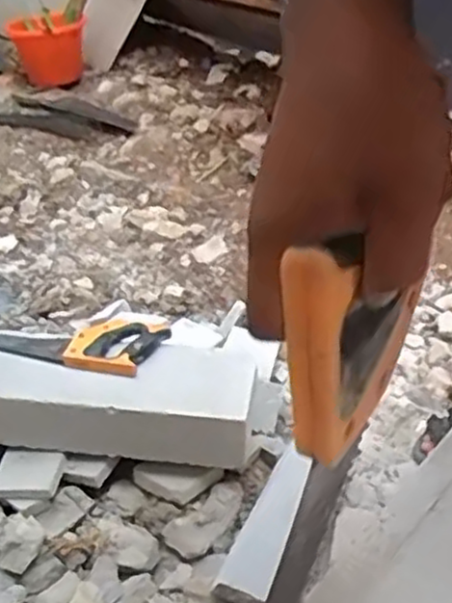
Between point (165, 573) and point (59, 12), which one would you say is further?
point (59, 12)

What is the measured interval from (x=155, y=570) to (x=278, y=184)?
0.844 metres

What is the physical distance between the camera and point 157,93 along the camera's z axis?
7.590 ft

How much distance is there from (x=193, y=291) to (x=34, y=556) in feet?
2.353

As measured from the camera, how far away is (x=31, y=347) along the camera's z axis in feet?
3.737

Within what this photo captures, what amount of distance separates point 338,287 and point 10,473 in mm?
910

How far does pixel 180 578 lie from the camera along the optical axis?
1.001 m

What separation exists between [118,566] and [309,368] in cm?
79.6

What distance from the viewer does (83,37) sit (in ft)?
7.741

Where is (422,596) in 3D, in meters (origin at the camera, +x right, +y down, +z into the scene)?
(0.136, 0.205, 0.486)

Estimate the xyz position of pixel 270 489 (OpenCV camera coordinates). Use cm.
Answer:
(6.4, 27.5, 102.9)

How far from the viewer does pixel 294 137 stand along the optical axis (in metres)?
0.289

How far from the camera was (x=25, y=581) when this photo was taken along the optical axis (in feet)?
3.194

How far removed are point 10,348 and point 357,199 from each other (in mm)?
946

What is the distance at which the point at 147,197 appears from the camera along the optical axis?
1.867m

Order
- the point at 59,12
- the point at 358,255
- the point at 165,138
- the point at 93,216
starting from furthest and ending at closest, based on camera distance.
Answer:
the point at 59,12 > the point at 165,138 > the point at 93,216 > the point at 358,255

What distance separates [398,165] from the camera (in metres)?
0.268

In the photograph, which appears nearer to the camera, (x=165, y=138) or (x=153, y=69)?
(x=165, y=138)

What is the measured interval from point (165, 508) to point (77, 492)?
0.144m

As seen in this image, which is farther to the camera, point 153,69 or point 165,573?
point 153,69

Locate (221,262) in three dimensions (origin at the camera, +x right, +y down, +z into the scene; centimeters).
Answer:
(-1.4, -8.1, 163.2)

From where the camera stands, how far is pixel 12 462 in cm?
107.9

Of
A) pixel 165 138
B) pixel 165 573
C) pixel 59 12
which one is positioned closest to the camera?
pixel 165 573
